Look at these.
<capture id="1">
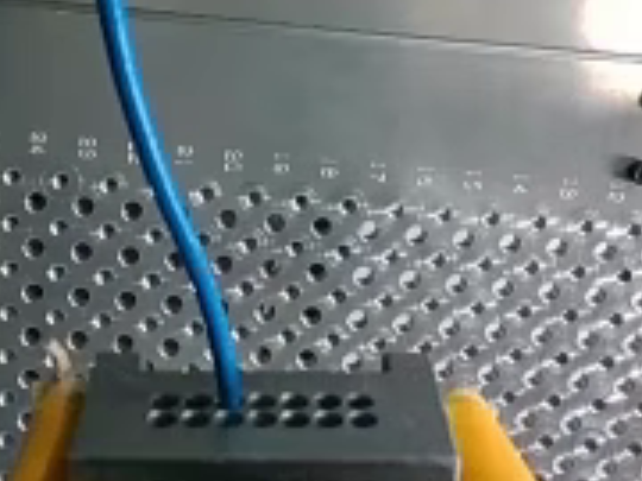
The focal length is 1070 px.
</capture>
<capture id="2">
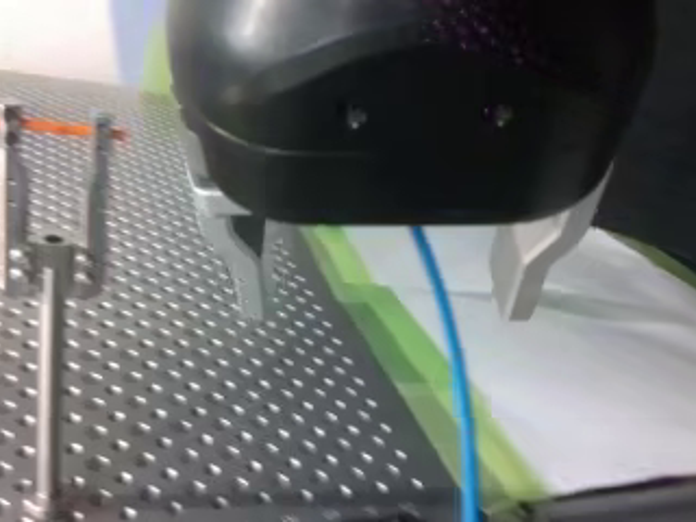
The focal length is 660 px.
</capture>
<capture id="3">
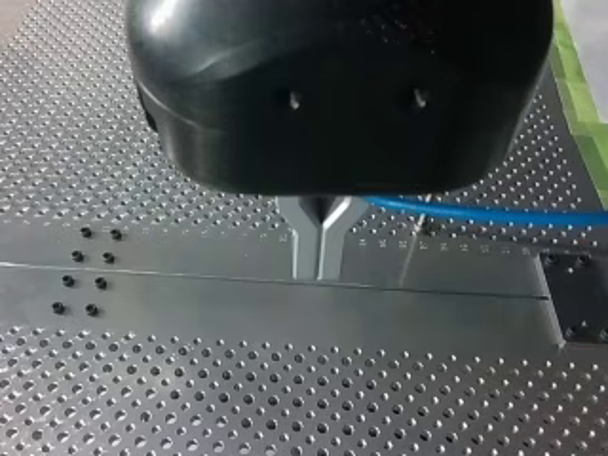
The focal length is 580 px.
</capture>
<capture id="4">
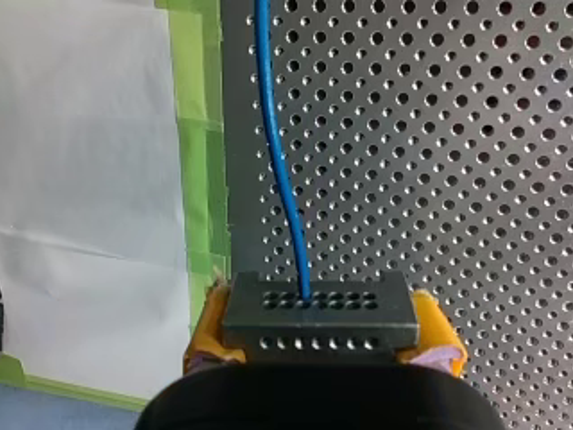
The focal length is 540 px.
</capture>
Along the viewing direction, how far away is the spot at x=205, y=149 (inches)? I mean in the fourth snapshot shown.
17.7
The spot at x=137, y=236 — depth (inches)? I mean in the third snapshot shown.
22.4
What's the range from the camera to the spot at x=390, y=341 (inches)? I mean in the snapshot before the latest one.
20.0
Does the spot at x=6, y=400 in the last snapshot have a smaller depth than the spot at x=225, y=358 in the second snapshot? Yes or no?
no
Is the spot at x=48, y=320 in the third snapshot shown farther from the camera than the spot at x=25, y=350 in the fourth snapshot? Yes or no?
no
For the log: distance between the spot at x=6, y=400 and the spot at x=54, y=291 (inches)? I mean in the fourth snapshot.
9.3
